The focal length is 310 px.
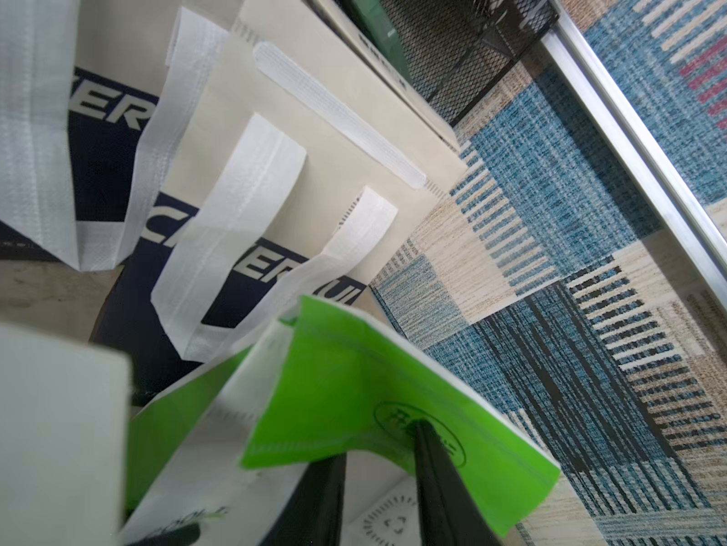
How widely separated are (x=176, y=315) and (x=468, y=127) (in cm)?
39.9

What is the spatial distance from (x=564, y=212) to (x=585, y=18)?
19.2 centimetres

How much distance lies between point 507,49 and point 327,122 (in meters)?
0.299

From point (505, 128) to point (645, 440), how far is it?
1.393ft

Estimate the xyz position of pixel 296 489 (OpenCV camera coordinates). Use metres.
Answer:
(-0.015, 0.045, 0.070)

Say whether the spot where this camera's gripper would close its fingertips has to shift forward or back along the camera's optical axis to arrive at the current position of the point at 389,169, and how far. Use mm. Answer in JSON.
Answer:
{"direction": "forward", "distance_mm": 62}

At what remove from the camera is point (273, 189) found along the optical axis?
0.131 m

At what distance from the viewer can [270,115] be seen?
12.9 cm

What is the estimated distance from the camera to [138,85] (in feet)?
0.536

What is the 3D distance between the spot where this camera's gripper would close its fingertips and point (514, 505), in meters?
0.054

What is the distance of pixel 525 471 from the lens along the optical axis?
0.098 m

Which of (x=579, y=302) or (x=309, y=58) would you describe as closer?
(x=309, y=58)

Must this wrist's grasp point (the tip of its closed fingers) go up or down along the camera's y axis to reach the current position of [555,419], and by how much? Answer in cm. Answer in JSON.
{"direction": "down", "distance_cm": 15.4}

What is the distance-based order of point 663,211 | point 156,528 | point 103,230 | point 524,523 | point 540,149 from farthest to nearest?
point 524,523 > point 540,149 > point 663,211 > point 103,230 > point 156,528

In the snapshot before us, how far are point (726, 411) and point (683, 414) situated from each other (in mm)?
38

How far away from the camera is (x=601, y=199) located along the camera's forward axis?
34.5 centimetres

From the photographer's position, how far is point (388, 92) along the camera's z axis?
13.8 centimetres

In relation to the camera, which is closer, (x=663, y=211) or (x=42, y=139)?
(x=42, y=139)

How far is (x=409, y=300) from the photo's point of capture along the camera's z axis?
0.525 meters

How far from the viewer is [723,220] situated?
0.956ft

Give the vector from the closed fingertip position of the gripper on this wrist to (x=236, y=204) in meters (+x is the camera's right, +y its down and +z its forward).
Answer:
(-0.058, -0.076, 0.034)

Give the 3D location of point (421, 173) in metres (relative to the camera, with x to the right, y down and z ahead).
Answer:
(0.032, -0.050, 0.163)

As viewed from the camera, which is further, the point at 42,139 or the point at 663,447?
the point at 663,447

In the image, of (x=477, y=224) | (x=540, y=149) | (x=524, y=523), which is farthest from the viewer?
(x=524, y=523)

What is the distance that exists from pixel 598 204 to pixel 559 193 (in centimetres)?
4.4

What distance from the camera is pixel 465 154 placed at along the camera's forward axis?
419 mm

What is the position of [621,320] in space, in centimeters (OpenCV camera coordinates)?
(32.5, 5.6, 36.7)
